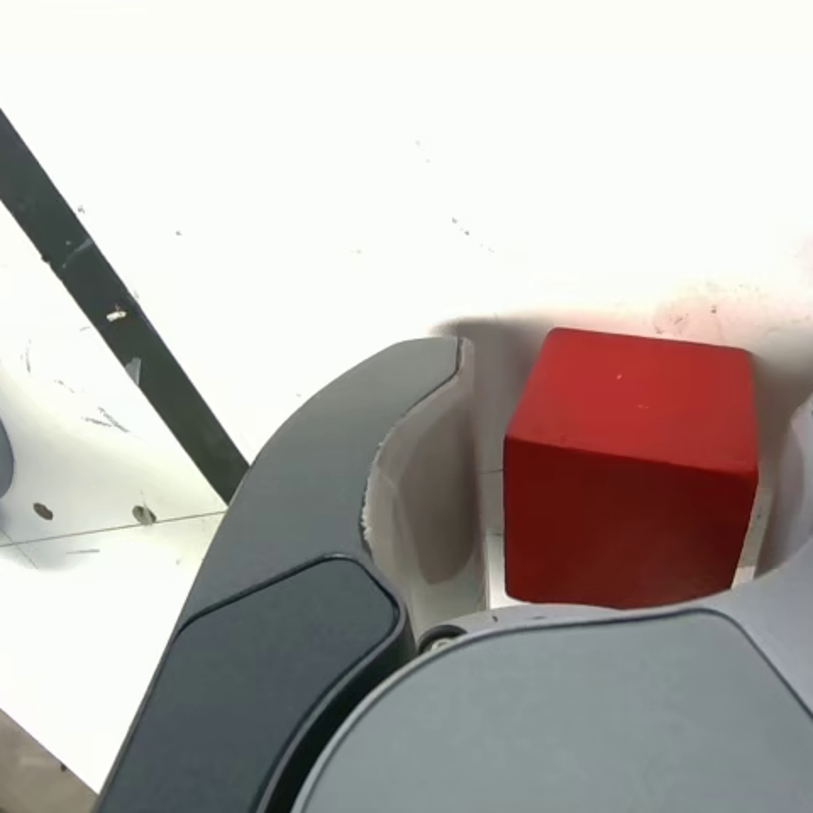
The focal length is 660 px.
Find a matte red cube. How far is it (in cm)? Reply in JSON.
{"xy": [630, 464], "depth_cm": 10.5}
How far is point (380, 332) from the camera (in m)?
0.153
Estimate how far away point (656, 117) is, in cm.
11.1
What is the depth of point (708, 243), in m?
0.120
